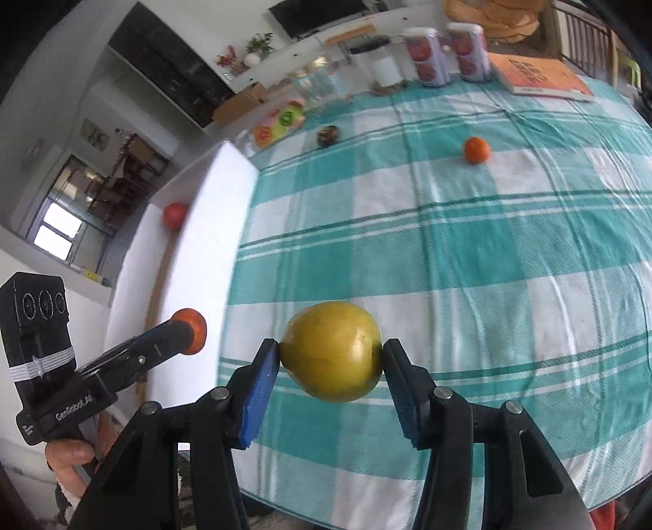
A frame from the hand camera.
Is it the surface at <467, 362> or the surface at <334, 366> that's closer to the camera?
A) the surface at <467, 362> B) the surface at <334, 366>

B)

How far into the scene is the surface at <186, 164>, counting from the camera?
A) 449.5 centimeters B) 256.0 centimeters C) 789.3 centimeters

B)

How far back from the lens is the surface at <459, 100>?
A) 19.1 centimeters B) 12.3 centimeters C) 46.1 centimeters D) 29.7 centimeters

D)

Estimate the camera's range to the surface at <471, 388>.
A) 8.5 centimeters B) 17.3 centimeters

B)

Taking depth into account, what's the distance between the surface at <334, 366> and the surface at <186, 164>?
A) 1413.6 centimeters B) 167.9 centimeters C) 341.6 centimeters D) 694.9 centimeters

C)

